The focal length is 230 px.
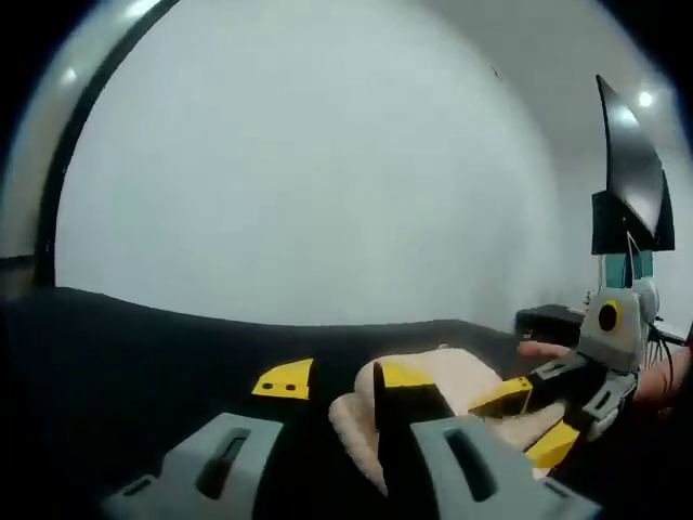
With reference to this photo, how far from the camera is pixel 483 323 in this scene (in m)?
0.83

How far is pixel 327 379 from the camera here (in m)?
0.26

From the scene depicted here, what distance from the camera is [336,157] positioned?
482 mm

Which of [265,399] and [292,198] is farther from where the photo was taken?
[292,198]

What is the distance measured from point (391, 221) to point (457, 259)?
0.30 meters

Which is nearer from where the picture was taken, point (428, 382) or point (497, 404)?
point (428, 382)

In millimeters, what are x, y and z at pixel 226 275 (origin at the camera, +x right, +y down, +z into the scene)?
(-244, 31, 399)

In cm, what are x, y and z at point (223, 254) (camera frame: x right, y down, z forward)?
(-24.7, -1.1, 39.3)

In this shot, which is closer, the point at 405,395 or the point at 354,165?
the point at 405,395

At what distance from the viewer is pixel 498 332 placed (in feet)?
1.89

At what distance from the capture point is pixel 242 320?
41.8cm

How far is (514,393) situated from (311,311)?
0.43 metres

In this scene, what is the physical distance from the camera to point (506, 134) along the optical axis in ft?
2.80

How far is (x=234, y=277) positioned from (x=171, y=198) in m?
0.21

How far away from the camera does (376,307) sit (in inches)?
22.42

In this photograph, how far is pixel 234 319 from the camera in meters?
0.41

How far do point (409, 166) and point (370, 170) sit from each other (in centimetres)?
13.4
